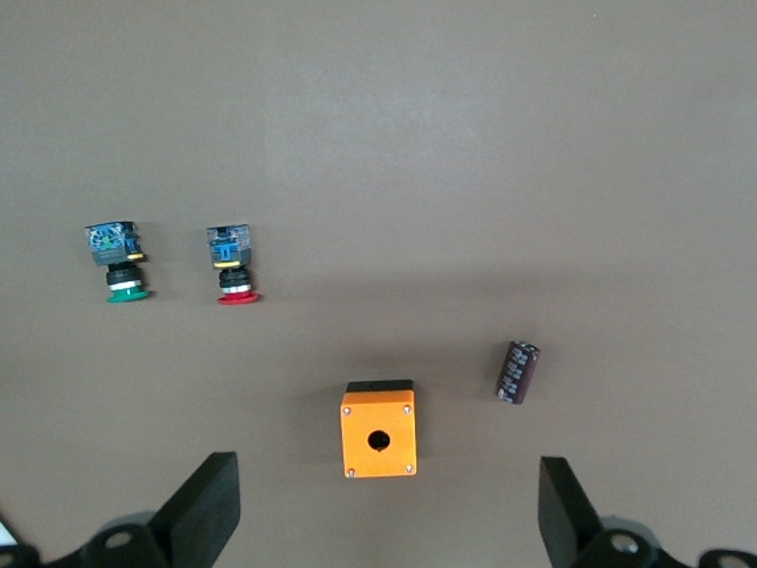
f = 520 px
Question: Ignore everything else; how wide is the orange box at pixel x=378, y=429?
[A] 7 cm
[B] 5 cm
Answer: A

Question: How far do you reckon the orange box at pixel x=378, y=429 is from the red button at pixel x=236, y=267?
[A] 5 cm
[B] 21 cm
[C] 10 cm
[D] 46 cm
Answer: B

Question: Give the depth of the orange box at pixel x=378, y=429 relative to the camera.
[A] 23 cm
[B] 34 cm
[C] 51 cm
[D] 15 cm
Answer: C

